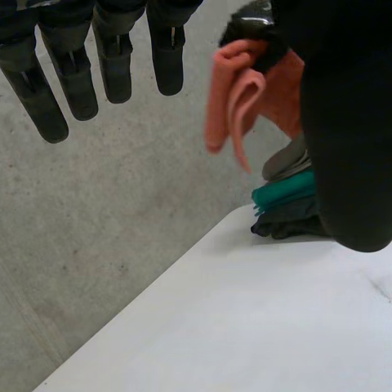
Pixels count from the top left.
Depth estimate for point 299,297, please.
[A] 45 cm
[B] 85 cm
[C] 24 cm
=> A
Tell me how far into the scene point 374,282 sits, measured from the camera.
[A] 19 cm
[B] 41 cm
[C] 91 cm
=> B
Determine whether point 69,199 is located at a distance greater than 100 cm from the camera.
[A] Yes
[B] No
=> B
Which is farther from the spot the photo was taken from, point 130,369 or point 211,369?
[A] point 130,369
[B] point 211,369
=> A
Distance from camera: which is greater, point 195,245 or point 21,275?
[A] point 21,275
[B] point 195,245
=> B
